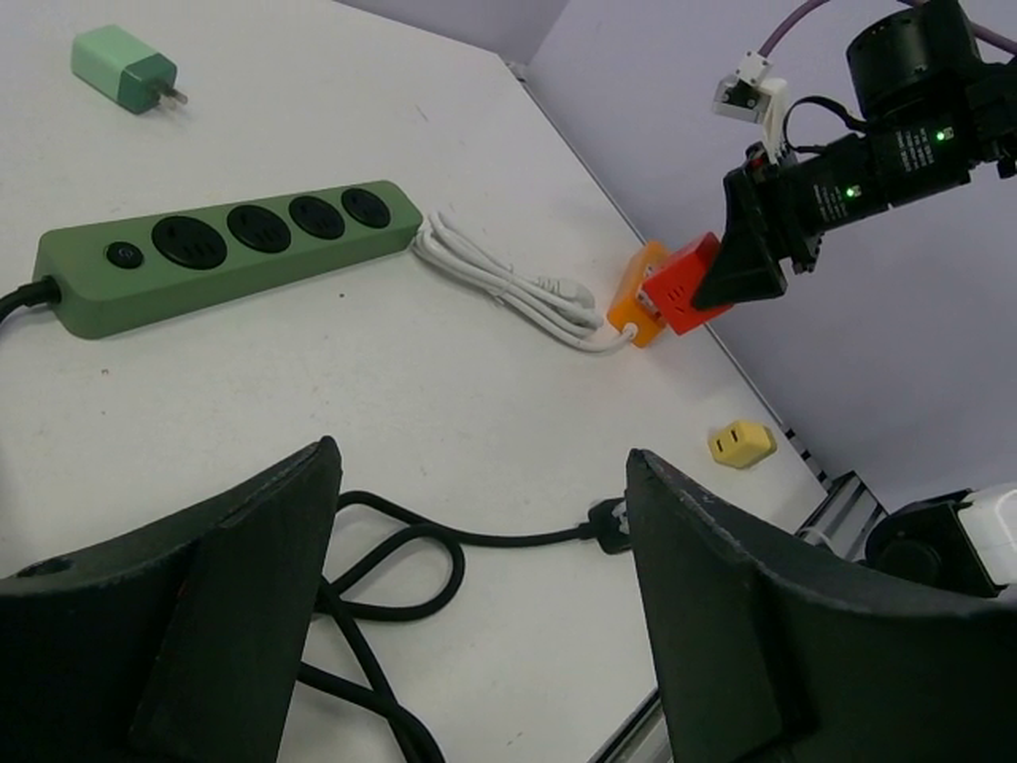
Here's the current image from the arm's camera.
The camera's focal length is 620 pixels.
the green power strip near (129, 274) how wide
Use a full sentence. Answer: The green power strip near (129, 274) is approximately 2.1 inches in width.
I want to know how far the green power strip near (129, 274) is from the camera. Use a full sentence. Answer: The camera is separated from the green power strip near (129, 274) by 11.8 inches.
